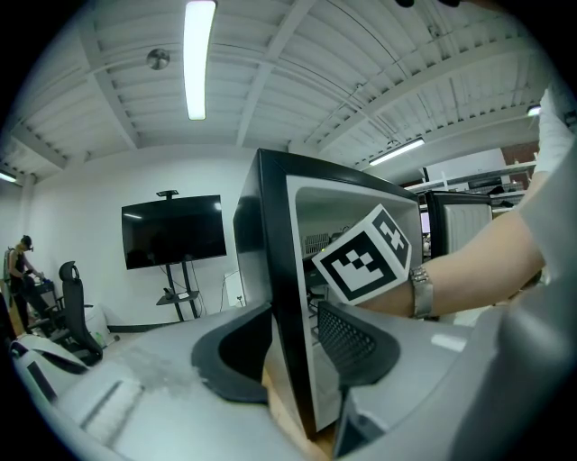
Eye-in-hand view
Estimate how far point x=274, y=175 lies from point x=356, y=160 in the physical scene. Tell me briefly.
I get 397.2cm.
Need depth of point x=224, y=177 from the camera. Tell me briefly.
Looks like 190.7cm.
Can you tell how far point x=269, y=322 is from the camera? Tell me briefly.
10.1cm.
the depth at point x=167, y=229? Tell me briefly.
117.1cm or so.
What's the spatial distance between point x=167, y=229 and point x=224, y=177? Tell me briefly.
roughly 115.3cm
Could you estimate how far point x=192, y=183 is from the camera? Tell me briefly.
That's 167.4cm.
